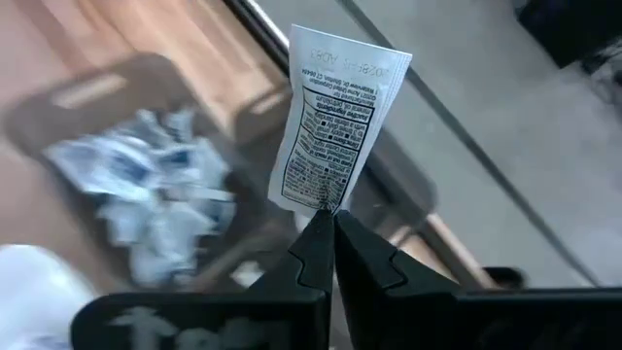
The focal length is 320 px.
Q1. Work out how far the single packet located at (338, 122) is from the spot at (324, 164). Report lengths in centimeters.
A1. 1.5

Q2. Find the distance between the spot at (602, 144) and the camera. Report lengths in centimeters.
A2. 205.2

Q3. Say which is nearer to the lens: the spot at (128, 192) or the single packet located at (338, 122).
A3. single packet located at (338, 122)

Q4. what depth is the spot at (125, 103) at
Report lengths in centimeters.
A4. 30.2

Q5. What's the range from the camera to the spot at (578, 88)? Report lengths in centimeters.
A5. 216.3

